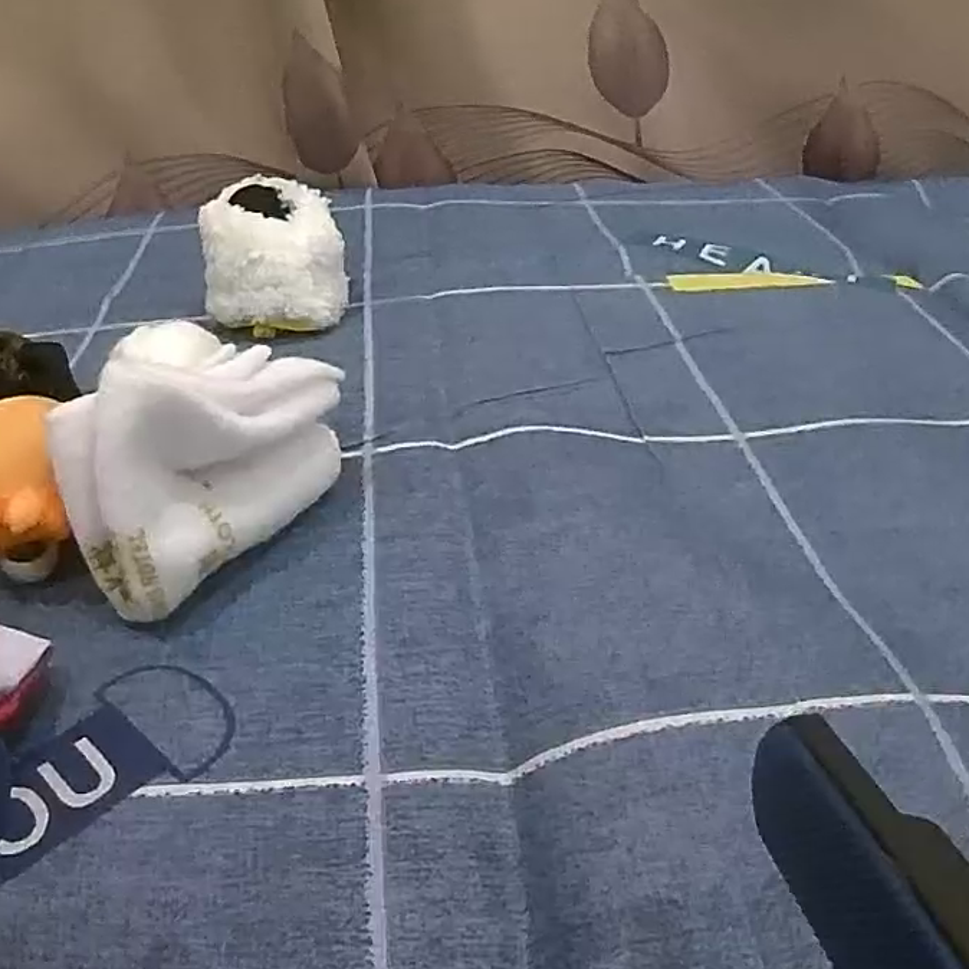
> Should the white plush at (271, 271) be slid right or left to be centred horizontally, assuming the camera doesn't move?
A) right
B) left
A) right
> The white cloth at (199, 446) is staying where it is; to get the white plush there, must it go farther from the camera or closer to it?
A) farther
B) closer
B) closer
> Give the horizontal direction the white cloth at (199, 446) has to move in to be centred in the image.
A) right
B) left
A) right
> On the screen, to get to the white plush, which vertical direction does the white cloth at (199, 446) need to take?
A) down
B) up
B) up
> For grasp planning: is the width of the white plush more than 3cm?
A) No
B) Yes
B) Yes
